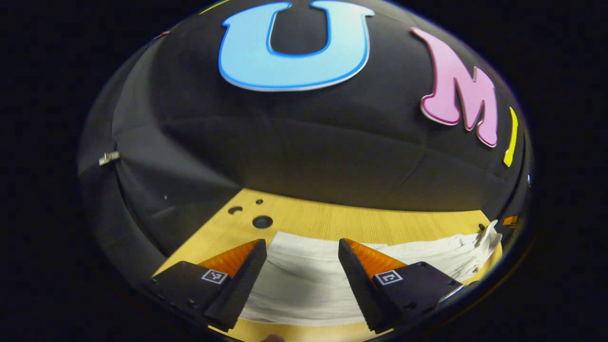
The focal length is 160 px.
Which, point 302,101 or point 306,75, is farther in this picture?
point 302,101

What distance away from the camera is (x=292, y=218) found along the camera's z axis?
392 mm

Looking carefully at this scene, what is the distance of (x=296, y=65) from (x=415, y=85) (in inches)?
8.45

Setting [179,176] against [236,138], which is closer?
[236,138]

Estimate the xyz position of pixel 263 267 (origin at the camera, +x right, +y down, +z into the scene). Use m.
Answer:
(-0.077, 0.203, 0.231)

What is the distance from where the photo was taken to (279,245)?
0.967 feet

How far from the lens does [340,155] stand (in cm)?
30.7

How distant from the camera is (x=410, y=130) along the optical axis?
0.23m

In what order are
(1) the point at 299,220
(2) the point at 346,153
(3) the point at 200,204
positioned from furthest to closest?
1. (3) the point at 200,204
2. (1) the point at 299,220
3. (2) the point at 346,153

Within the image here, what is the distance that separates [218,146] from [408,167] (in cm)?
47.6

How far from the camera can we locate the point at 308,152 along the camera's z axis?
1.050ft

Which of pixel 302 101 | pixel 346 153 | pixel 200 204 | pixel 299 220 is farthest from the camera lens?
pixel 200 204

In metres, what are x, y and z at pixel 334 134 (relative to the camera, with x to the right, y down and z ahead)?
(0.058, -0.086, 0.276)

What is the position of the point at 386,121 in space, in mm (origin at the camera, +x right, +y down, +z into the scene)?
(150, -109, 233)

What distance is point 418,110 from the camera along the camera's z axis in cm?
19.8

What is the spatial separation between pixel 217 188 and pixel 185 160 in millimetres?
168

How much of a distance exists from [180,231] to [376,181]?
719mm

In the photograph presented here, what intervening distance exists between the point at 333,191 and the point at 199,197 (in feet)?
1.60

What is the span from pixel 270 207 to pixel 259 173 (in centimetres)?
12.2

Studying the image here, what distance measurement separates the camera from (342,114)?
0.25 meters

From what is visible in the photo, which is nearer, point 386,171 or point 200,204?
point 386,171

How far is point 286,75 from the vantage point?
0.21 m

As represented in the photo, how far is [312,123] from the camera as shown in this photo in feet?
0.89
